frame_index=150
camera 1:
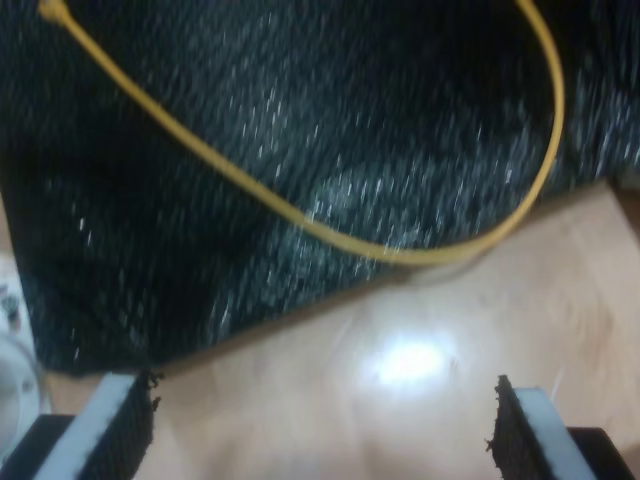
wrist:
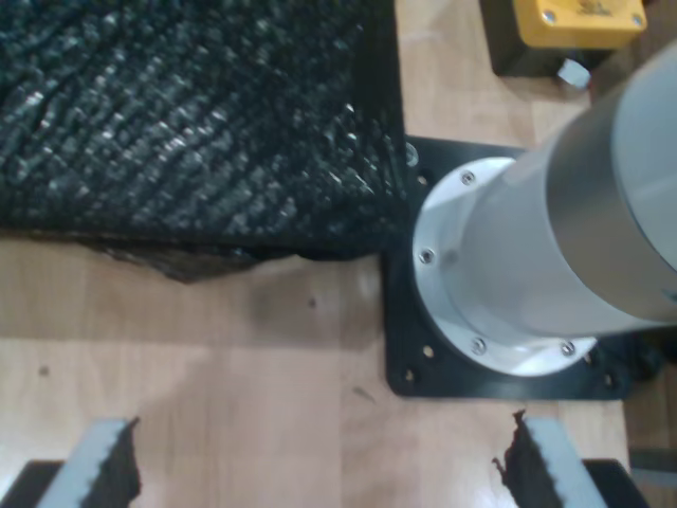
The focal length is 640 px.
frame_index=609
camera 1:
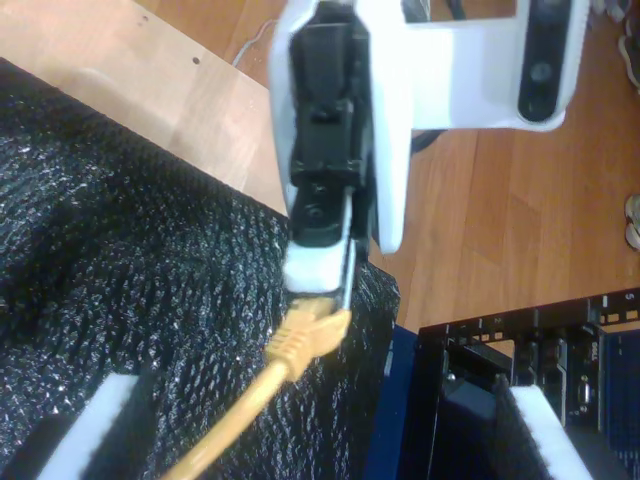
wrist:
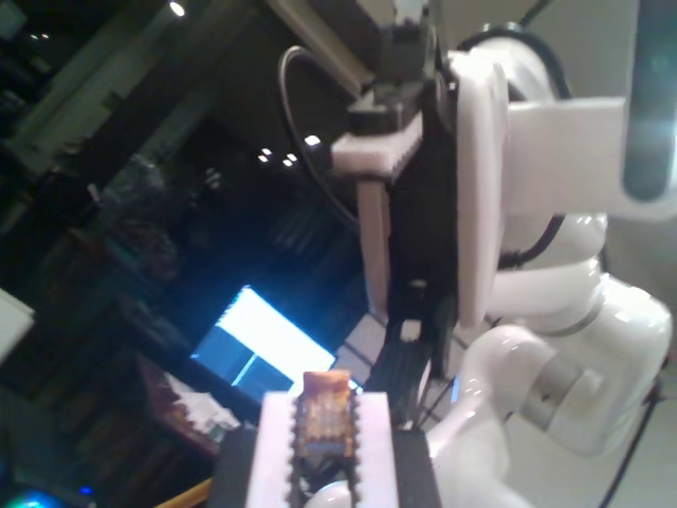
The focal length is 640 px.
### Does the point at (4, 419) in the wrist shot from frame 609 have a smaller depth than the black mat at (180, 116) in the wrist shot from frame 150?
No

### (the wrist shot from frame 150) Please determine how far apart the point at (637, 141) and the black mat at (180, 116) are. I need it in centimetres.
15.5 centimeters

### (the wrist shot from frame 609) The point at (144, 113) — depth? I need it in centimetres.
287.4 centimeters

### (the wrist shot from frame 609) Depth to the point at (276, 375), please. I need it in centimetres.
206.1 centimeters

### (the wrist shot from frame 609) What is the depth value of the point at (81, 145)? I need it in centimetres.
279.3 centimeters

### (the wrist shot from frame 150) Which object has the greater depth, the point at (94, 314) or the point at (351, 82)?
The point at (94, 314)

